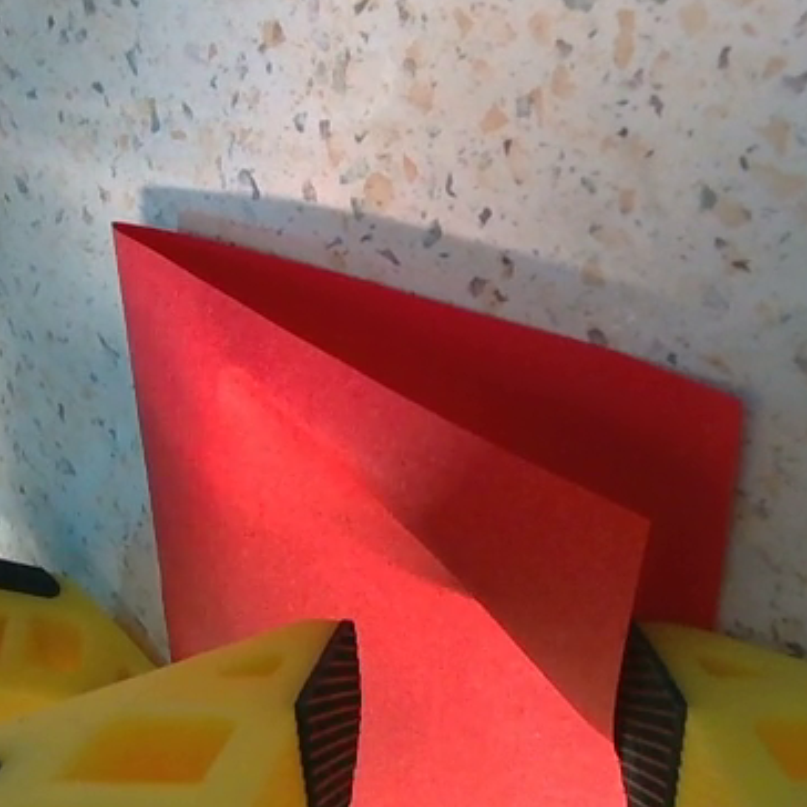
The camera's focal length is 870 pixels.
<question>Would you say the end effector should go up or down, in its camera view, to point directly at the red paper at pixel <435, 473>? Tell me briefly.</question>
<answer>That's a move up.</answer>
<question>What forward advance puts the fingertips level with the red paper at pixel <435, 473>? Tell me briefly.</question>
<answer>It's 1.5 cm.</answer>
<question>Need the left-right offset of the red paper at pixel <435, 473> wrt the fingertips. Tell me briefly.</question>
<answer>I'd say 0.6 cm to the left.</answer>
